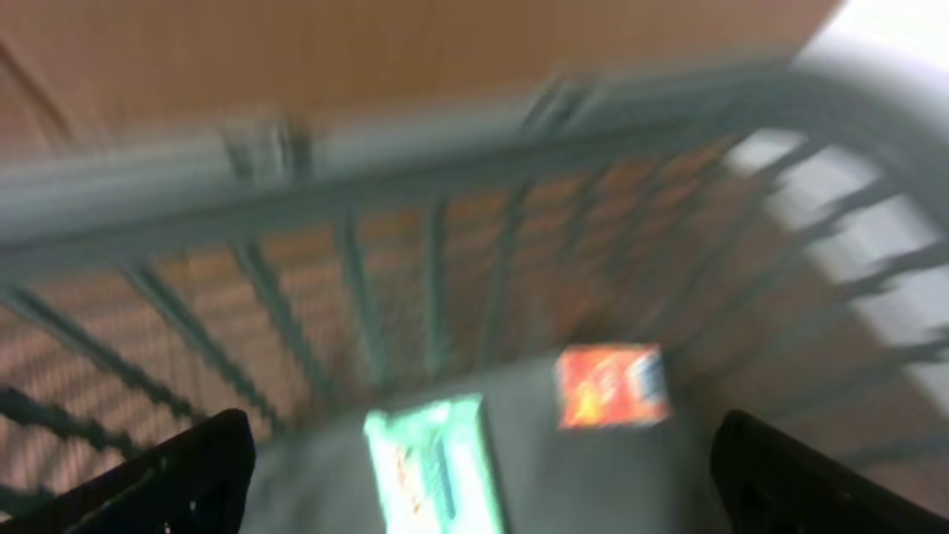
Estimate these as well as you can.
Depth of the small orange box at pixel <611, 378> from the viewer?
36.7 cm.

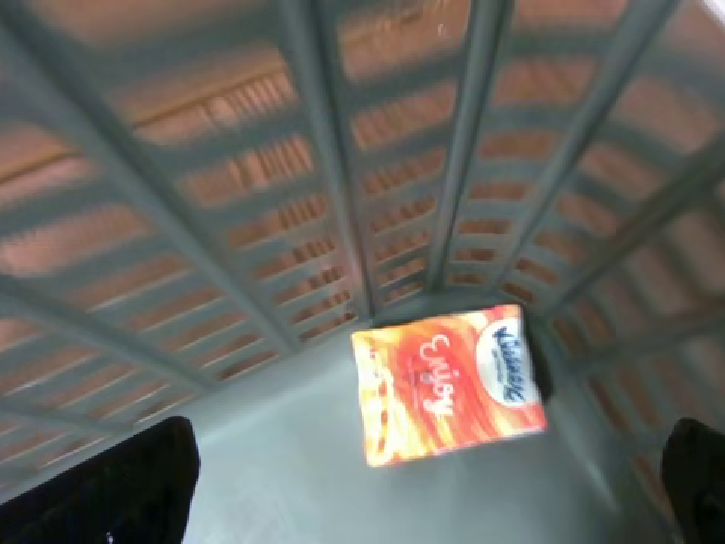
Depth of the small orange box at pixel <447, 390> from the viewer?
20.2 cm.

